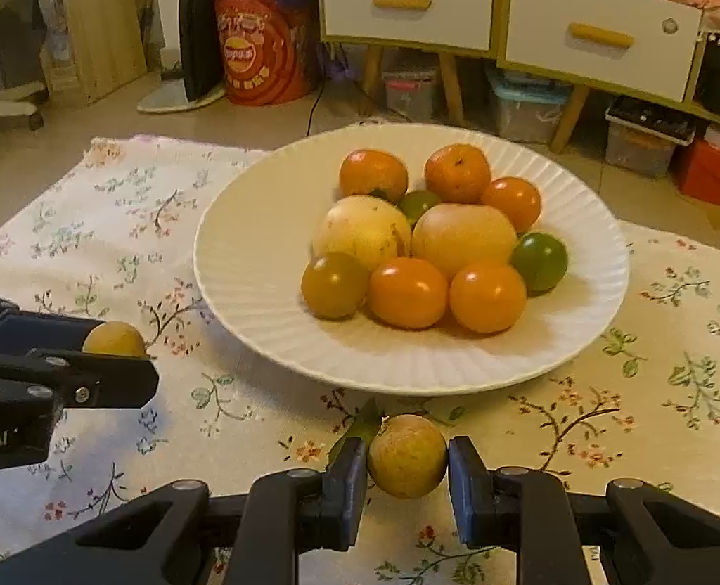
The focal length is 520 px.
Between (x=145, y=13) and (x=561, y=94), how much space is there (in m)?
1.463

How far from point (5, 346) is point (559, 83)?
1.138m

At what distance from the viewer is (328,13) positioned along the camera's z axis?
1026mm

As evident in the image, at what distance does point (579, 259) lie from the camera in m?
0.243

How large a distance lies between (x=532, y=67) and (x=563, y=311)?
879 mm

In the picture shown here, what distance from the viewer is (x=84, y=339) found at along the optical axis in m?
0.182

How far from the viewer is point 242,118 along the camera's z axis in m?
1.246

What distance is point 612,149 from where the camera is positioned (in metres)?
0.988

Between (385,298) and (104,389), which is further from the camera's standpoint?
(385,298)

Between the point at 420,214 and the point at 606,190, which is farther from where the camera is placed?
the point at 606,190

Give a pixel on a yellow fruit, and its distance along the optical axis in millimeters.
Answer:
[408, 456], 131 millimeters

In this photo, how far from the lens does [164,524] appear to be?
0.241 feet

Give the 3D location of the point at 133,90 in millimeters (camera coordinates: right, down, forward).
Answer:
(-771, -685, 1556)

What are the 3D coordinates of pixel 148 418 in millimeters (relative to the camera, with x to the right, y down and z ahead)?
(-99, 56, 223)

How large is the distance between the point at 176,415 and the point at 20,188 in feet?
4.156

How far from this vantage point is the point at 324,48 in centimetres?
122.5

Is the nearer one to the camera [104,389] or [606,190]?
[104,389]

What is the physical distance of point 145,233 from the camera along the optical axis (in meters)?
0.314
